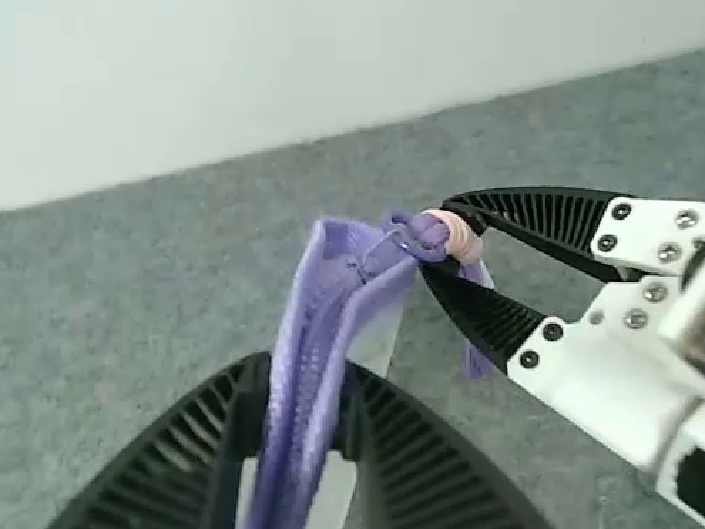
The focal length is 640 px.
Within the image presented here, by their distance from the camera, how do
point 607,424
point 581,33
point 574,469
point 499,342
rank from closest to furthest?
point 607,424 → point 499,342 → point 574,469 → point 581,33

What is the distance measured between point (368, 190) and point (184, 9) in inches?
8.71

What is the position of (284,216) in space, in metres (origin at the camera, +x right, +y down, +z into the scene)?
(-0.060, -0.043, 0.562)

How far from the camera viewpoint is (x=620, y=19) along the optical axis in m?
0.600

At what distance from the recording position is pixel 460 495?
0.091m

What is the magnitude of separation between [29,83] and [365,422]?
17.40 inches

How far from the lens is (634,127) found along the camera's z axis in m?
0.663

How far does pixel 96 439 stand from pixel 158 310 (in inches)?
4.27

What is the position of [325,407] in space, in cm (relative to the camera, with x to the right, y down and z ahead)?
(-0.5, 2.7, 12.3)

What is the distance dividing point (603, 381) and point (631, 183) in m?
0.463

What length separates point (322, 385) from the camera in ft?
0.419

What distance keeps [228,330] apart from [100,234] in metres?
0.152

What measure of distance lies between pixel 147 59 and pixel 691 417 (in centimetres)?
42.6

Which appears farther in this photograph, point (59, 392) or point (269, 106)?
point (269, 106)

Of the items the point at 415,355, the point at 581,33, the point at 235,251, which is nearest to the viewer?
the point at 415,355

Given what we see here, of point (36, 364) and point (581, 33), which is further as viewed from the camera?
point (581, 33)

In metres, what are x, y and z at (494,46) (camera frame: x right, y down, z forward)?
(0.125, -0.192, 0.572)

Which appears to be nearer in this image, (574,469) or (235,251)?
(574,469)

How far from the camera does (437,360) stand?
0.474 metres

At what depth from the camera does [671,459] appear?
0.579 ft

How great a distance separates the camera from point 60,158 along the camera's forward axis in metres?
0.502

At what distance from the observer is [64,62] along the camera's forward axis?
1.477 feet

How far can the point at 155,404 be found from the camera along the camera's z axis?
437 millimetres
